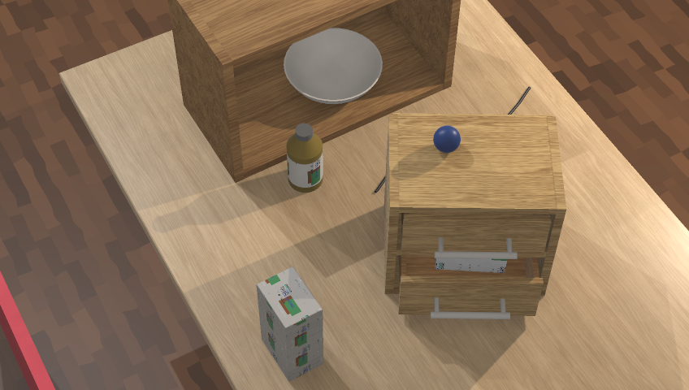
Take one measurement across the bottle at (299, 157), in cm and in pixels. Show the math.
Real size ≈ 6.0 cm
Edge pixels: (287, 158), (322, 157)
Apparent size = √((322 − 287)² + (158 − 157)²) = 35 px
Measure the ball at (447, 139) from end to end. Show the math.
Real size ≈ 4.1 cm
Edge pixels: (433, 139), (460, 139)
Apparent size = 460 − 433 = 27 px
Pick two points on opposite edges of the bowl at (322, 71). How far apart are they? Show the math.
Real size ≈ 17.5 cm
Edge pixels: (291, 84), (377, 49)
Apparent size = √((377 − 291)² + (84 − 49)²) = 93 px
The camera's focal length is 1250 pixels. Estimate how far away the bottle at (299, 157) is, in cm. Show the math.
Depth = focal length × real size ÷ apparent size = 1250 × 6.0 ÷ 35 = 214.3 cm
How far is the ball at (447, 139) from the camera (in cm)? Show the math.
Depth = focal length × real size ÷ apparent size = 1250 × 4.1 ÷ 27 = 189.8 cm
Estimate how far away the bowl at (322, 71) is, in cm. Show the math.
Depth = focal length × real size ÷ apparent size = 1250 × 17.5 ÷ 93 = 235.2 cm
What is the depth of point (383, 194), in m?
2.215
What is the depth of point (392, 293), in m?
2.091
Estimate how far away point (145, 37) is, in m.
3.358
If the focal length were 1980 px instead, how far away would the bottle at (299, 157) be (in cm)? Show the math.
Depth = focal length × real size ÷ apparent size = 1980 × 6.0 ÷ 35 = 339.4 cm
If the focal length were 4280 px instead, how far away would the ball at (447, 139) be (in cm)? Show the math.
Depth = focal length × real size ÷ apparent size = 4280 × 4.1 ÷ 27 = 649.9 cm
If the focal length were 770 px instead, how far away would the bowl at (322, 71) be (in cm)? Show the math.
Depth = focal length × real size ÷ apparent size = 770 × 17.5 ÷ 93 = 144.9 cm
